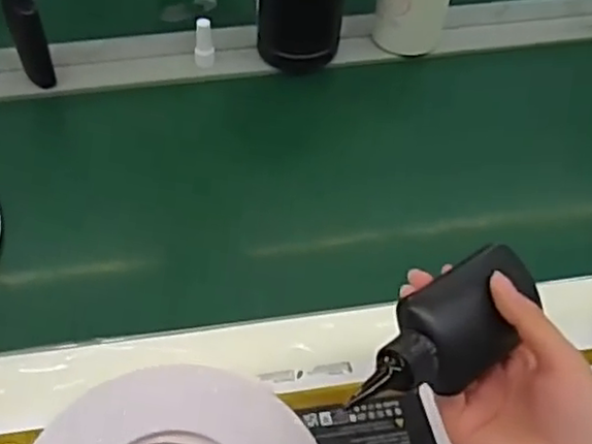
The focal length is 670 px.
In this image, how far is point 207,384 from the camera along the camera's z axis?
47.5cm

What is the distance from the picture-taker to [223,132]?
3.140 feet

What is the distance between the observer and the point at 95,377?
1.507 ft

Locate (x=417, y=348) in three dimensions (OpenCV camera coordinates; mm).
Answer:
(59, 63, 342)

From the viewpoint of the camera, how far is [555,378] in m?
0.352

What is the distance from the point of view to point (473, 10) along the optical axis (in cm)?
80.4

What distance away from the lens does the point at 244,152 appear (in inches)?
40.13

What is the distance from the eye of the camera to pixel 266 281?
116.1cm

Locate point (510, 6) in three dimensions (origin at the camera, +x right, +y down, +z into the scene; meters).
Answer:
(0.243, -0.248, 0.804)

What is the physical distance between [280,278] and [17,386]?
73.9 centimetres

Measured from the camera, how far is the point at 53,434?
0.425 metres

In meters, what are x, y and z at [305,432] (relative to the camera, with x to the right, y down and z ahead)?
(0.005, 0.136, 0.439)

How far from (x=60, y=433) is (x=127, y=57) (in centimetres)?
40.4

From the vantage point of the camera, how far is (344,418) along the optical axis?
0.464 meters
